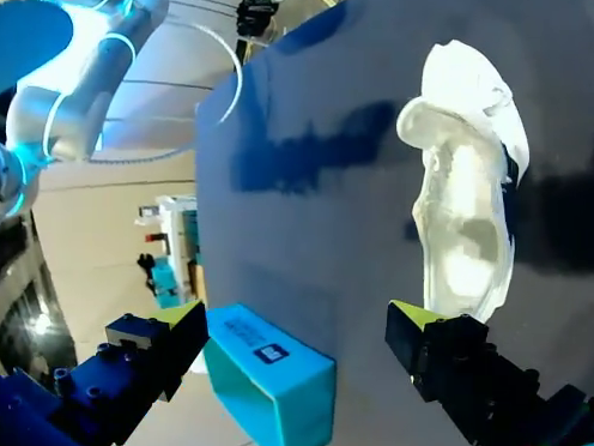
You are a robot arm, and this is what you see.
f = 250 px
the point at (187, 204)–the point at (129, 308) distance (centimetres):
143
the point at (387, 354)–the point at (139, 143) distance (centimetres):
205
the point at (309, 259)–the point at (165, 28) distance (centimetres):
215
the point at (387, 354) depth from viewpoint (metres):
0.33
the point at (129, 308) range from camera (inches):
81
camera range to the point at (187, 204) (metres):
1.63
